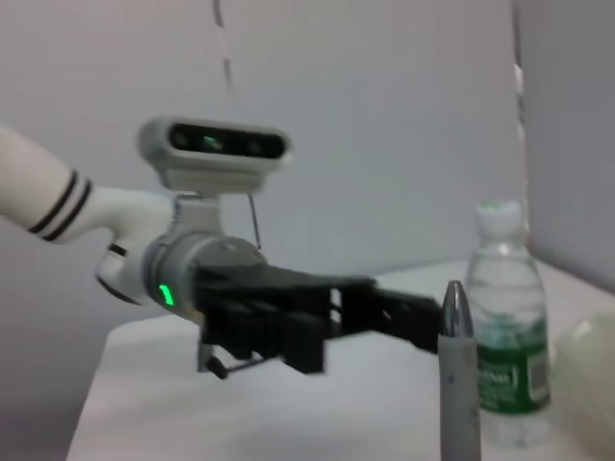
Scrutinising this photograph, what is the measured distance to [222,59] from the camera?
0.764 m

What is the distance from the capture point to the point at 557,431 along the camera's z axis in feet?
1.498

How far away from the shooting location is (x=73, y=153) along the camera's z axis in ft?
2.511

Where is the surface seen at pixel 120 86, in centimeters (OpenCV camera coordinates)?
(-24.8, -18.7, 75.3)

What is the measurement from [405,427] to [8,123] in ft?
1.995

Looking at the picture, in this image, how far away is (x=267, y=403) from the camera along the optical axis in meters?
0.549

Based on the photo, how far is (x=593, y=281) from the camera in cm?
74.8

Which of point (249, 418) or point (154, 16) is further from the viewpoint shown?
point (154, 16)

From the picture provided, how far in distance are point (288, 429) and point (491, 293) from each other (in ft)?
0.697

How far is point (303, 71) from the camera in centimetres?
78.3

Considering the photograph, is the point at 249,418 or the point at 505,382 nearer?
the point at 505,382

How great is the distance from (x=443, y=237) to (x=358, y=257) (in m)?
0.132

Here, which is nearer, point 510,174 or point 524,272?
point 524,272

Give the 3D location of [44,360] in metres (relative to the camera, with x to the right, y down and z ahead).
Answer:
(-0.378, 0.181, 0.824)

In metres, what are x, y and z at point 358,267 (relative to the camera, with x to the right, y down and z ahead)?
(0.067, 0.053, 0.868)

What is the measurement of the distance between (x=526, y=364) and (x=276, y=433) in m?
0.215

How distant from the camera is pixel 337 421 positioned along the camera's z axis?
1.659 ft

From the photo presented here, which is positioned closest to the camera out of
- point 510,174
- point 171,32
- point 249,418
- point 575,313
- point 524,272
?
point 524,272

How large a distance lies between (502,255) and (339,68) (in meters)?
0.451

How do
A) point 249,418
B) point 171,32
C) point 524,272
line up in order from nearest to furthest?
1. point 524,272
2. point 249,418
3. point 171,32

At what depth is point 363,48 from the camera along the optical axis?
787 millimetres

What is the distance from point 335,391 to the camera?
0.556m

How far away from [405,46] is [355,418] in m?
0.512
